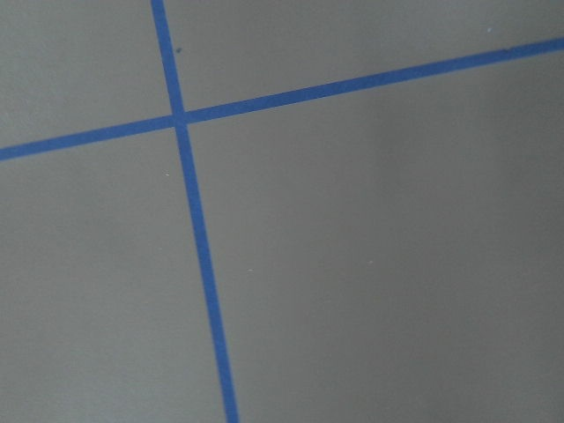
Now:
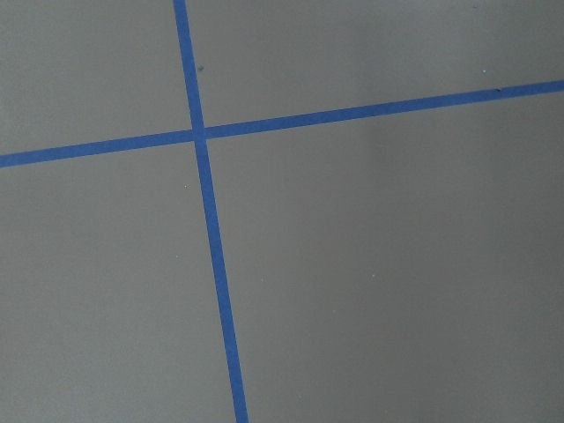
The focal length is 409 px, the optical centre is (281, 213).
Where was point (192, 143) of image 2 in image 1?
[173, 129]
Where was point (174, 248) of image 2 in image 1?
[158, 240]
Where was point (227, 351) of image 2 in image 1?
[218, 347]
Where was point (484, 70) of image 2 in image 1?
[489, 30]
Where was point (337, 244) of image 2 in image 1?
[331, 230]
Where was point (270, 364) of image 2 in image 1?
[264, 361]
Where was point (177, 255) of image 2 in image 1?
[161, 247]
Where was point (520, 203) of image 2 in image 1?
[538, 176]
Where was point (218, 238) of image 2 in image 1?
[204, 228]
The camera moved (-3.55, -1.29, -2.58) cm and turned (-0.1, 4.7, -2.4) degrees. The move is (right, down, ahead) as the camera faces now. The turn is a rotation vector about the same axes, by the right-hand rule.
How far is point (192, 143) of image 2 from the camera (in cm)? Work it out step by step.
In image 1: (173, 129)
Lens distortion: small
Corrected for the turn = (173, 129) rotated by (0.1, -4.7, 2.4) degrees = (140, 121)
Parallax in x = 140 - 192 = -52 px
Pixels from centre = 140 - 281 = -141 px
Depth = (focal length * move right - pixels from centre * move ahead) / parallax = (409 * (-3.55) - (-141) * (-2.58)) / (-52) = (-1451.95 - 363.78) / (-52) = -1815.73 / (-52) = 34.9 cm
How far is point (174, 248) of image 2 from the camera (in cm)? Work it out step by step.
In image 1: (158, 240)
Lens distortion: small
Corrected for the turn = (158, 240) rotated by (0.1, -4.7, 2.4) degrees = (119, 234)
Parallax in x = 119 - 174 = -55 px
Pixels from centre = 119 - 281 = -162 px
Depth = (focal length * move right - pixels from centre * move ahead) / parallax = (409 * (-3.55) - (-162) * (-2.58)) / (-55) = (-1451.95 - 417.96) / (-55) = -1869.91 / (-55) = 34.0 cm
